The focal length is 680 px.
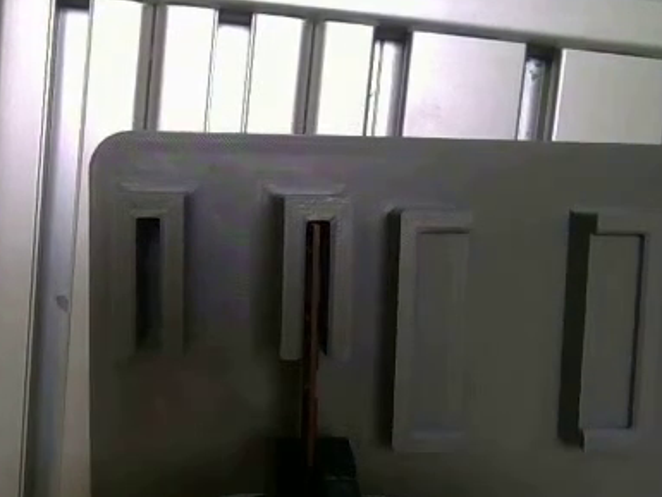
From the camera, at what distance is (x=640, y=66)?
184 mm

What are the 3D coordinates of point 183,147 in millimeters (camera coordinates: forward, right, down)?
(156, -35, -24)

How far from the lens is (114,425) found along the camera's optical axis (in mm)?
160

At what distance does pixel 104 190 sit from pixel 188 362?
0.046m

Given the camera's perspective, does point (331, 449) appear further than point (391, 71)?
No

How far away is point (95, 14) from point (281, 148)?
0.056 metres

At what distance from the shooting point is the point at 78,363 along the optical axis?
165mm

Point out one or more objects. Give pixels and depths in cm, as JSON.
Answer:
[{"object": "flat grey tray", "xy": [214, 418], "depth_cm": 16.4}, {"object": "raised grey post", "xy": [288, 284], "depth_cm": 15.0}]

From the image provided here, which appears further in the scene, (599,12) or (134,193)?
(599,12)

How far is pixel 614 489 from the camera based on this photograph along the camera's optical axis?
185 millimetres

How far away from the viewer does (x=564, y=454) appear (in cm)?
18.1

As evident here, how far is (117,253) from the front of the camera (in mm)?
142

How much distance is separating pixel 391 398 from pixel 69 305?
0.274 feet

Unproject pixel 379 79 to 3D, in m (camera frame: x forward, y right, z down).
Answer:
(0.174, 0.012, -0.042)

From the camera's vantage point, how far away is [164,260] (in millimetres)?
145

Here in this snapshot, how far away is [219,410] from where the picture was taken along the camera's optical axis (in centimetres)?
16.4

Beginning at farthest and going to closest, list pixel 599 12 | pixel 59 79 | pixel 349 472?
1. pixel 599 12
2. pixel 59 79
3. pixel 349 472

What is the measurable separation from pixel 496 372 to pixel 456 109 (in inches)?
2.63
